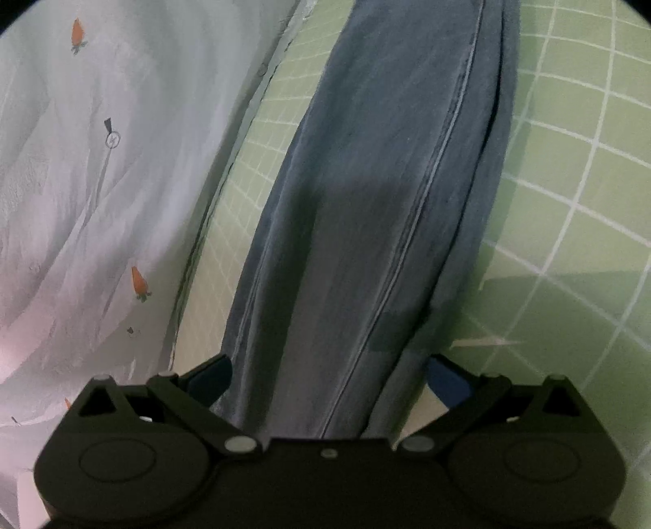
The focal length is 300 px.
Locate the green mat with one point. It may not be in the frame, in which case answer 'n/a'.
[570, 203]
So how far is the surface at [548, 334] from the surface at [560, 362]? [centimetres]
~1.4cm
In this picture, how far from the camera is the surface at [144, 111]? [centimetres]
~35.3cm
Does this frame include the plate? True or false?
False
